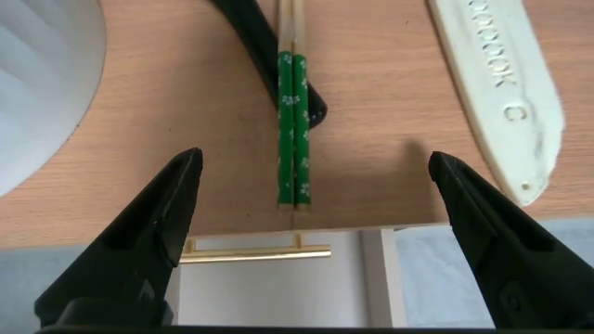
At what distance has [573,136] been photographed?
0.149 metres

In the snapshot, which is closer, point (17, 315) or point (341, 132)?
point (341, 132)

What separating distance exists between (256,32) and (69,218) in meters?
0.131

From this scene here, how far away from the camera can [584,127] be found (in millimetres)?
150

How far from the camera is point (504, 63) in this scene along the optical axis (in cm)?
15.5

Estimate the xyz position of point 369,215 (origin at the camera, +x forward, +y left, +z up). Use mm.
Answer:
(139, -34, -22)

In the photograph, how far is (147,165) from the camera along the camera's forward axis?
0.481ft

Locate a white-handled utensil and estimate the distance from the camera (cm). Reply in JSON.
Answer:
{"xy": [506, 93], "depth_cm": 14.9}

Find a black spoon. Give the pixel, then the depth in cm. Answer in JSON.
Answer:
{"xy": [269, 64], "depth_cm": 16.0}

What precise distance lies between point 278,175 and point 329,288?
0.442 m

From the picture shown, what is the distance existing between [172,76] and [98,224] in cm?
8.3

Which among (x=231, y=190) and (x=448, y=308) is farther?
(x=448, y=308)

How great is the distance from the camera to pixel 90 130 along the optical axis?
15.4cm

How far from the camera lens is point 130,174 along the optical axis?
14.6 cm

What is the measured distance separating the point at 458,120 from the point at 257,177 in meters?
0.104

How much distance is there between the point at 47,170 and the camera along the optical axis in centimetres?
14.7

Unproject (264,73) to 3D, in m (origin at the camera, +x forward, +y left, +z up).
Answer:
(0.159, 0.016, 0.049)

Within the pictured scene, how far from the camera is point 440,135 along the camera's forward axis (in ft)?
0.487
